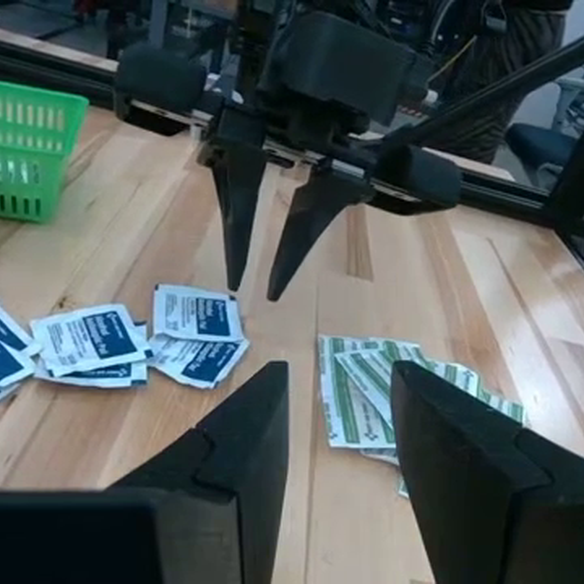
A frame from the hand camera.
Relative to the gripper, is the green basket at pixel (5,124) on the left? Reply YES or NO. YES
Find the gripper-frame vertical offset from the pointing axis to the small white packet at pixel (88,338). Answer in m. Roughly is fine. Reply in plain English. The TCP, moving up or down in the tool frame to center on the small white packet at pixel (88,338), needs to go 0.06 meters down.
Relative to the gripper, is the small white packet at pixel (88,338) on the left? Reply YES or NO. YES
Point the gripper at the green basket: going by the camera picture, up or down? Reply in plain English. For pointing at the green basket, the required shift in the wrist image is up.
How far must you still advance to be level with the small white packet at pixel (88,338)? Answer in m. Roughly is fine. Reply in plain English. In the gripper's forward direction, the gap from the tips to the small white packet at pixel (88,338) measures 0.15 meters.
